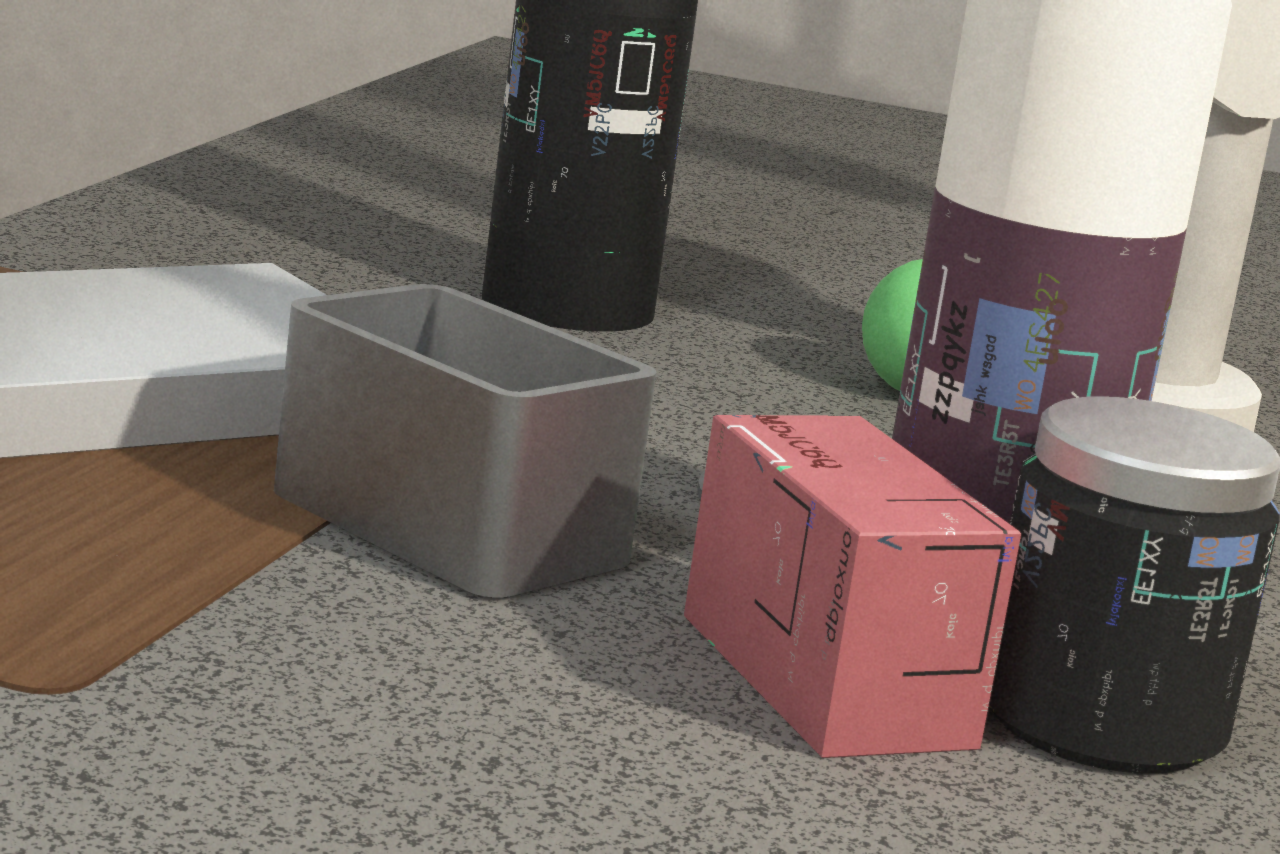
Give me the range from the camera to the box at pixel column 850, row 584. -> around 0.751 m
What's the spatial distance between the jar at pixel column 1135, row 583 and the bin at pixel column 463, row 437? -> around 0.234 m
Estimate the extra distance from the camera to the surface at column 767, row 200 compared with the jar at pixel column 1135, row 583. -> around 0.794 m
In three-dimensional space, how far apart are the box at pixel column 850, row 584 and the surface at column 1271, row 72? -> around 0.430 m
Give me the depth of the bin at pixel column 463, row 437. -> around 0.848 m
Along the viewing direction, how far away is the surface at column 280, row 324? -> around 1.037 m
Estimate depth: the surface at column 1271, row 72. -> around 1.068 m
